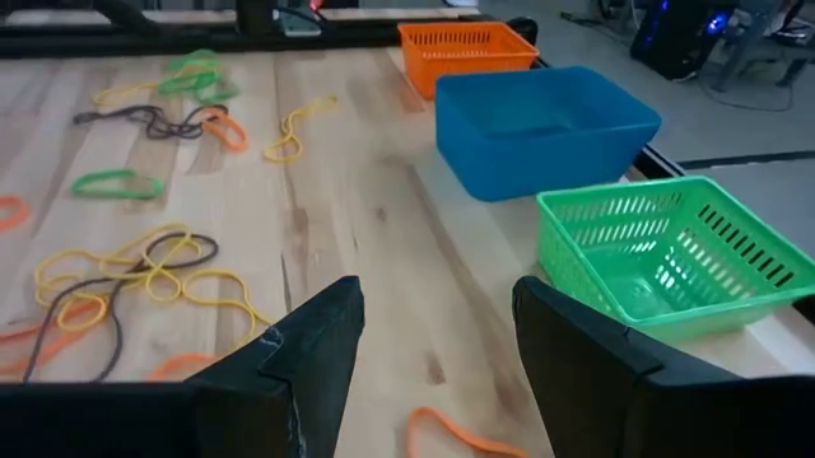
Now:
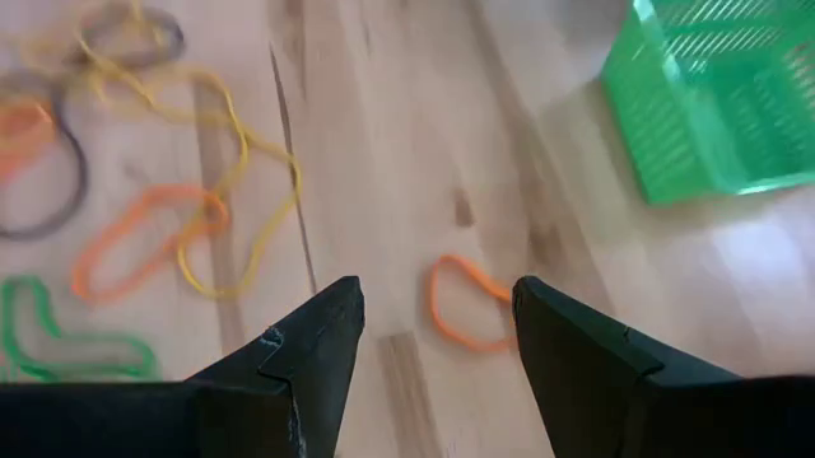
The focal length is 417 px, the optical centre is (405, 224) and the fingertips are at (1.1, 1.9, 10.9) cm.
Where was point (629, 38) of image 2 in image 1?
[545, 230]
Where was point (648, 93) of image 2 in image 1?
[567, 264]
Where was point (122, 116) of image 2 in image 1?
[160, 303]
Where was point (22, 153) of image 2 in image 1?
[77, 331]
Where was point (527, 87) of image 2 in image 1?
[480, 272]
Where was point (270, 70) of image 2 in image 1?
[280, 268]
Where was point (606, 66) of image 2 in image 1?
[538, 254]
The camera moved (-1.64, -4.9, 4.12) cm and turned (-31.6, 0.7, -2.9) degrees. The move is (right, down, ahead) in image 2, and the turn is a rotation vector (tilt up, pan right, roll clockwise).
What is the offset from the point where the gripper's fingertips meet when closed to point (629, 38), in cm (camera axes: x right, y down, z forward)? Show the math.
Match in image 1: (545, 230)
Lens distortion: small
Corrected for the turn = (545, 230) rotated by (31.6, -0.7, 2.9) degrees = (567, -15)
Parallax in x = 567 - 629 = -62 px
Pixels from centre = 567 - 405 = 162 px
Depth = (focal length * move right - pixels from centre * move ahead) / parallax = (417 * (-1.64) - 162 * 4.12) / (-62) = (-683.88 - 667.44) / (-62) = -1351.32 / (-62) = 21.8 cm
Right of the camera ~ 11.9 cm
Down from the camera ~ -9.9 cm
From the fingertips = (right, down, depth) - fingertips = (11.9, -9.9, 21.8) - (1.1, 1.9, 10.9) = (10.8, -11.8, 10.9) cm
Is that point where the fingertips would close? no
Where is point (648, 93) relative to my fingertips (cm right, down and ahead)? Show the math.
Match in image 1: (567, 264)
Lens distortion: small
Corrected for the turn = (567, 264) rotated by (31.6, -0.7, 2.9) degrees = (581, 30)
Parallax in x = 581 - 648 = -67 px
Pixels from centre = 581 - 405 = 176 px
Depth = (focal length * move right - pixels from centre * move ahead) / parallax = (417 * (-1.64) - 176 * 4.12) / (-67) = (-683.88 - 725.12) / (-67) = -1409 / (-67) = 21.0 cm
Right of the camera ~ 12.4 cm
Down from the camera ~ -6.7 cm
From the fingertips = (right, down, depth) - fingertips = (12.4, -6.7, 21.0) - (1.1, 1.9, 10.9) = (11.3, -8.6, 10.1) cm
Is that point where the fingertips would close? no
